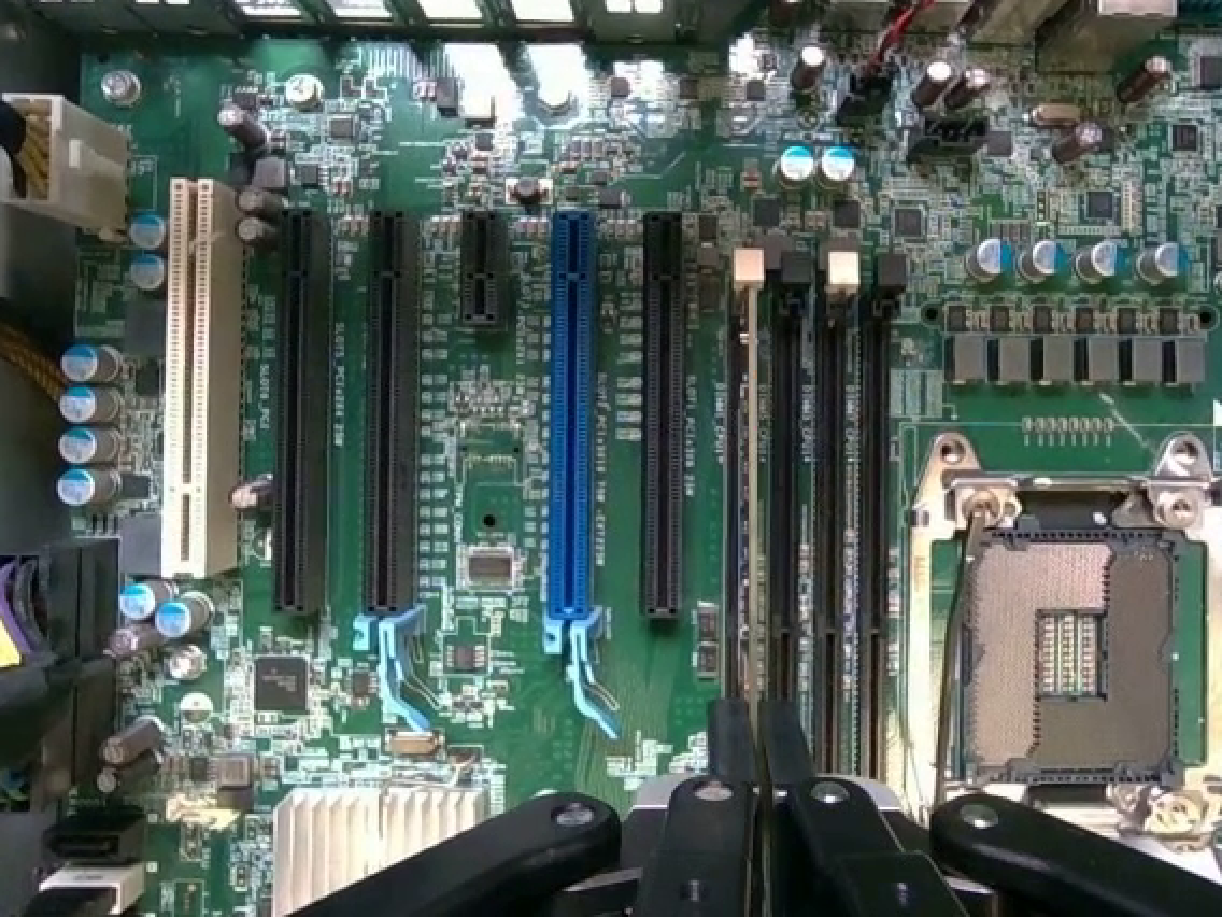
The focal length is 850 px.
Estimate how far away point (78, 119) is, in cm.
17.6
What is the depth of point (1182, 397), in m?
0.200
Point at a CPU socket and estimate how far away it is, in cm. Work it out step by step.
Pixel: (1070, 653)
Opposite edges: (1065, 783), (1068, 533)
Size in pixels = √((1068 - 1065)² + (783 - 533)²) = 250 px
Actual size ≈ 5.8 cm
Distance = focal length · actual size / size in pixels = 850 · 5.8 / 250 = 19.7 cm
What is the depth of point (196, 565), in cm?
17.9
